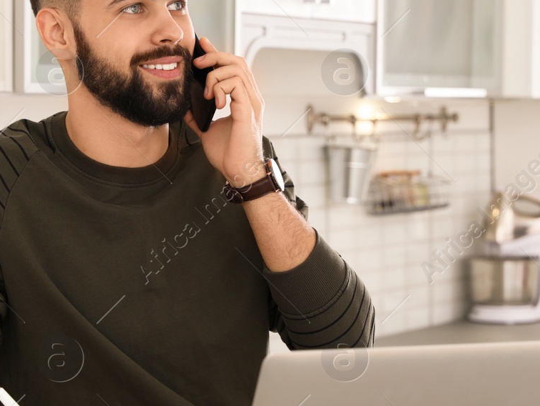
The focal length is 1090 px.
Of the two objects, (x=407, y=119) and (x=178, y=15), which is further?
(x=407, y=119)

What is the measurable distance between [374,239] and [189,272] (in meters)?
1.86

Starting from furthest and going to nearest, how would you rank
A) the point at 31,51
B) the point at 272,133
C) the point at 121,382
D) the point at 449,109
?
the point at 449,109
the point at 272,133
the point at 31,51
the point at 121,382

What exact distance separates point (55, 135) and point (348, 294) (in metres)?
0.50

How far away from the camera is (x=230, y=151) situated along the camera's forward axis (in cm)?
157

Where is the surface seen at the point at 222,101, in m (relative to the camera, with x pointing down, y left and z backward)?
(-0.15, 0.07, -1.59)

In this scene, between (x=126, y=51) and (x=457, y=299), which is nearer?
(x=126, y=51)

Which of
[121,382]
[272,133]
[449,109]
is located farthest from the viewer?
[449,109]

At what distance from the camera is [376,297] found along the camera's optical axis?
11.0ft

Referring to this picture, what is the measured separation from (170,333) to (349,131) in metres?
1.82

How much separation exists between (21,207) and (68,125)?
18cm

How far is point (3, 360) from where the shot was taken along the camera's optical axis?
1.56 metres

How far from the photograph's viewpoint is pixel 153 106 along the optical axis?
1599 millimetres

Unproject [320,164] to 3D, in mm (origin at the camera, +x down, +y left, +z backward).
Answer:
(-111, -146, -3175)

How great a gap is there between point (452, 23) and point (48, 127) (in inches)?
68.9

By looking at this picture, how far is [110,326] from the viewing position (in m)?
1.53

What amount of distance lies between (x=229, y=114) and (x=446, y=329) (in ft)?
6.84

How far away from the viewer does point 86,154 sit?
162 cm

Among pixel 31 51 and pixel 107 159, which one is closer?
pixel 107 159

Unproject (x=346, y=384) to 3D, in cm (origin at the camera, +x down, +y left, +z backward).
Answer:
(16, -7, -98)

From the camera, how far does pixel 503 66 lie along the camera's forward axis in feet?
11.0

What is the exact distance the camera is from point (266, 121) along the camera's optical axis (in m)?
2.98

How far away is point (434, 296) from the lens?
142 inches
